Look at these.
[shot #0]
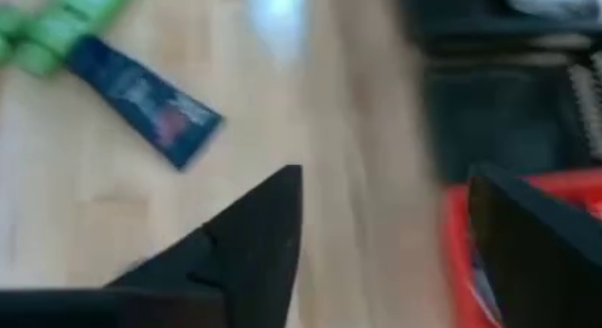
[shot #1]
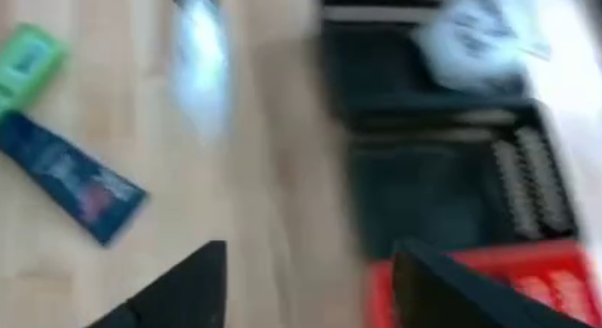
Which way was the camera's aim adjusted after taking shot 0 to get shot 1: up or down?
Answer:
up
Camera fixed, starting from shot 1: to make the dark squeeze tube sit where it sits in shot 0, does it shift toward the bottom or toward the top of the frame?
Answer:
toward the top
